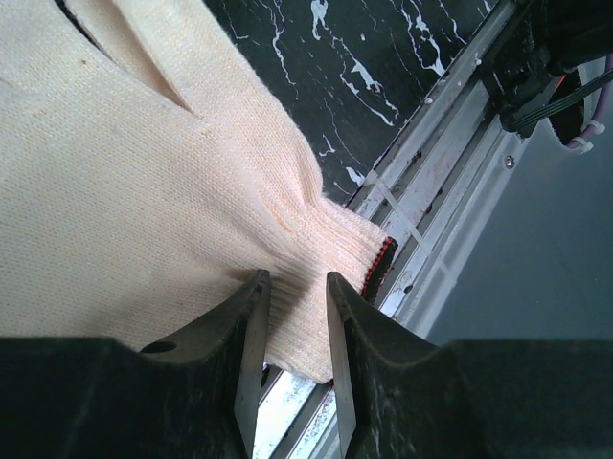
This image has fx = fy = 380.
[INFO] forward distance from the fingertips along the approach axis to the cream glove at x=144, y=172: 0.018 m
[INFO] the cream glove at x=144, y=172 left or right of hand: Left
